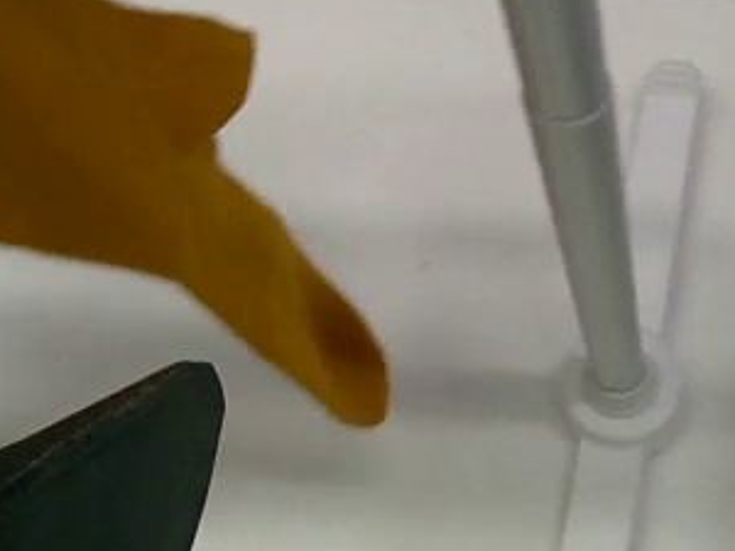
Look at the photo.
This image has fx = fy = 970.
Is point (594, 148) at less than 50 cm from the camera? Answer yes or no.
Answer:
Yes.
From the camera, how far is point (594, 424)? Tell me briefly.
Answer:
Estimated at 43.0 cm.
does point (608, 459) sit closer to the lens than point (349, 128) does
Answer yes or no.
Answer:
Yes.
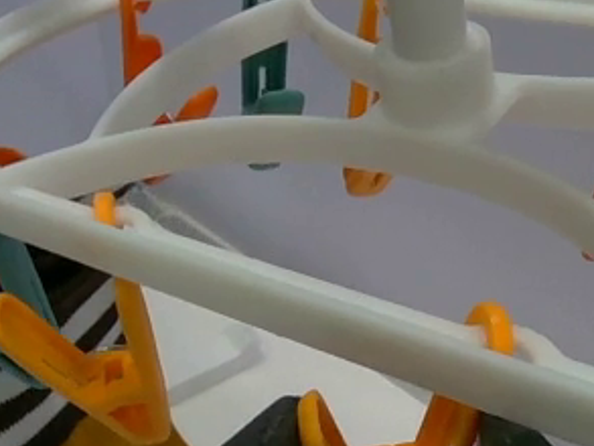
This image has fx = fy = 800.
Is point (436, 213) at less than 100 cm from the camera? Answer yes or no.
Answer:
Yes.
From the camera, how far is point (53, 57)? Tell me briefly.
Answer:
Estimated at 78.8 cm.
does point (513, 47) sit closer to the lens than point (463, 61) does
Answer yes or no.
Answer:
No.
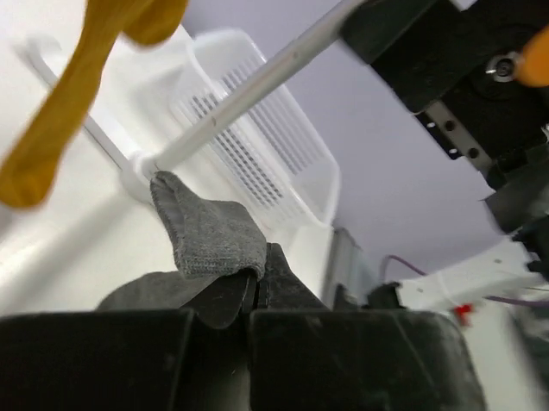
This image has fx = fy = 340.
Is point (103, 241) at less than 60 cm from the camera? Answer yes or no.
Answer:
Yes.
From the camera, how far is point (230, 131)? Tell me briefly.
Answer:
Estimated at 49.8 cm.
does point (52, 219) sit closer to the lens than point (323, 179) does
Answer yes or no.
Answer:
Yes.
